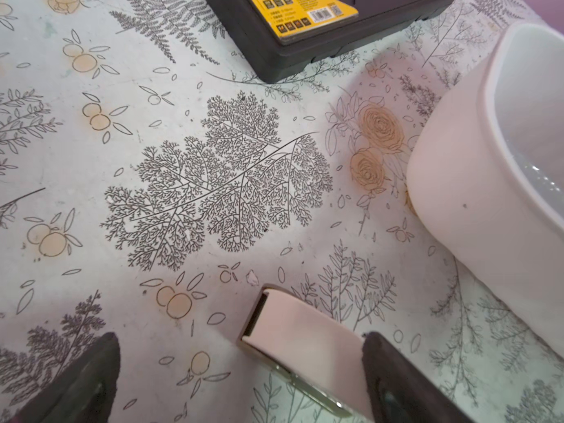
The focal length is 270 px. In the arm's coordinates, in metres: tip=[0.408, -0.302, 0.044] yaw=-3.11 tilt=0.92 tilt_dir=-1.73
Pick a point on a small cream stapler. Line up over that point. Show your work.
Small cream stapler: pixel (304, 340)
Going straight down, the gripper lands at: (223, 343)
Error right in the picture ≈ 0.024 m
Error up in the picture ≈ 0.002 m
Picture right, in the arm's axes = (cos(yaw), sin(yaw)) = (cos(-3.11), sin(-3.11)) = (-1.000, -0.032)
Picture up, in the arm's axes = (-sin(yaw), cos(yaw)) = (0.032, -1.000)
Move = error right * picture right + error up * picture up = 0.024 * (-1.000, -0.032) + 0.002 * (0.032, -1.000) = (-0.024, -0.003) m
Goal = tip + move = (0.408, -0.302) + (-0.024, -0.003) = (0.384, -0.305) m
Length of the move = sqrt((-0.024)^2 + (-0.003)^2) = 0.024 m
Lined up before the move (within 0.02 m)? 0.024 >= 0.02, so no
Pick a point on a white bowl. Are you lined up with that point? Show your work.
White bowl: pixel (457, 187)
Going straight down, the gripper lands at: (223, 343)
Error right in the picture ≈ 0.110 m
Error up in the picture ≈ 0.065 m
Picture right, in the arm's axes = (cos(yaw), sin(yaw)) = (cos(-3.11), sin(-3.11)) = (-1.000, -0.032)
Picture up, in the arm's axes = (-sin(yaw), cos(yaw)) = (0.032, -1.000)
Move = error right * picture right + error up * picture up = 0.110 * (-1.000, -0.032) + 0.065 * (0.032, -1.000) = (-0.108, -0.069) m
Goal = tip + move = (0.408, -0.302) + (-0.108, -0.069) = (0.300, -0.371) m
Length of the move = sqrt((-0.108)^2 + (-0.069)^2) = 0.128 m
Lined up (within 0.02 m)? 0.128 >= 0.02, so no
